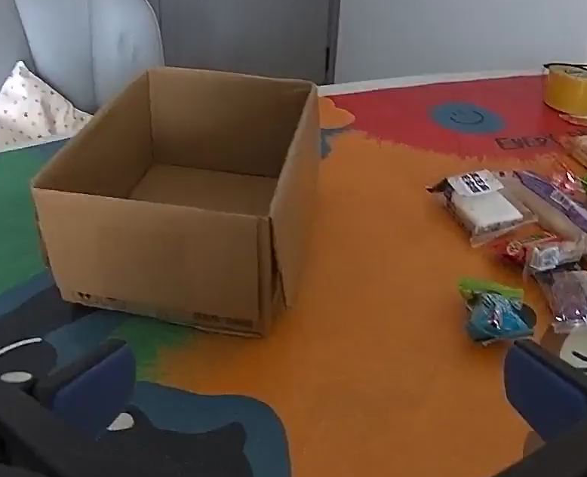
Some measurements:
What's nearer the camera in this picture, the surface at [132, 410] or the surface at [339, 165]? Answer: That's the surface at [132, 410].
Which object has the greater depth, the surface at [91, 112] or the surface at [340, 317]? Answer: The surface at [91, 112] is further away.
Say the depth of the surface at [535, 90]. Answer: 75.9 cm.
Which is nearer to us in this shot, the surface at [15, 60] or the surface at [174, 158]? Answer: The nearer one is the surface at [174, 158].
